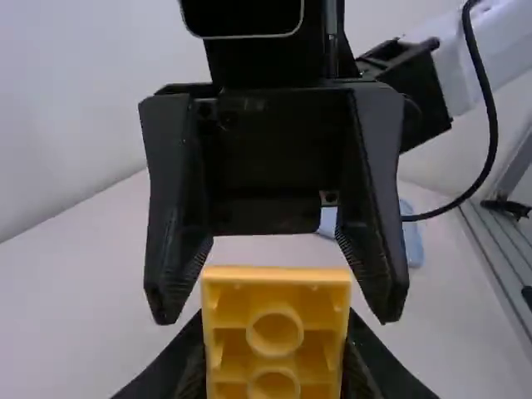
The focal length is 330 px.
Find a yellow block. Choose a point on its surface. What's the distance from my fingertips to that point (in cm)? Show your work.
Where the fingertips would meet: pixel (274, 320), depth ~ 9.5 cm
Yellow block: pixel (276, 312), depth ~ 6.8 cm
Forward = object depth - fingertip depth = 6.8 - 9.5 = -2.7 cm
Right of the fingertips ~ 0.0 cm
Down from the fingertips ~ -1.2 cm
Straight-line distance = sqrt(forward**2 + right**2 + down**2) = sqrt((-2.7)**2 + 0.0**2 + (-1.2)**2) = 3.0 cm
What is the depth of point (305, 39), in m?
0.134
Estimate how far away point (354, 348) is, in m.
0.066
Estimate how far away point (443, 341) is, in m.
0.419
